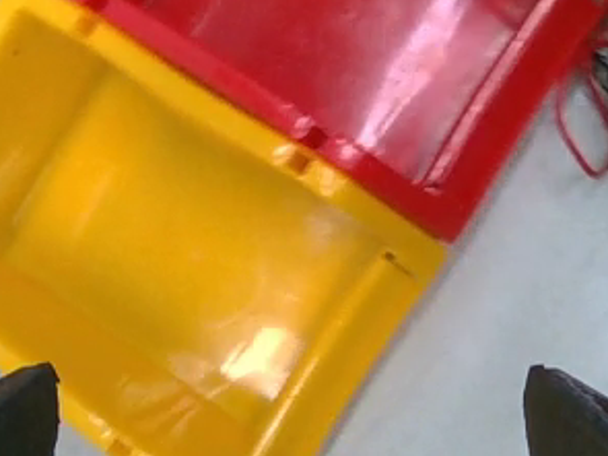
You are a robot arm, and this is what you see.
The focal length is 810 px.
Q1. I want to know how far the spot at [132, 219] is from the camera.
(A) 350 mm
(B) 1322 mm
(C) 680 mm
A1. (A)

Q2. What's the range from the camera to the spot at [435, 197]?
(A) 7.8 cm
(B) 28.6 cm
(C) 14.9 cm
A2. (B)

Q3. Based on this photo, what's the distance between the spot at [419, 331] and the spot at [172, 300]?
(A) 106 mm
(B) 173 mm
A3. (A)

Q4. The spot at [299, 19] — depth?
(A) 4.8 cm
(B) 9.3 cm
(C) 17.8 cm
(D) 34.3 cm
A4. (D)

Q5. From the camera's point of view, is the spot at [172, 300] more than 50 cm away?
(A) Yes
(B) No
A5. (B)

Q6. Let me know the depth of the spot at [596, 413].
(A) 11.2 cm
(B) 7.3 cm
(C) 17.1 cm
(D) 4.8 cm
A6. (A)

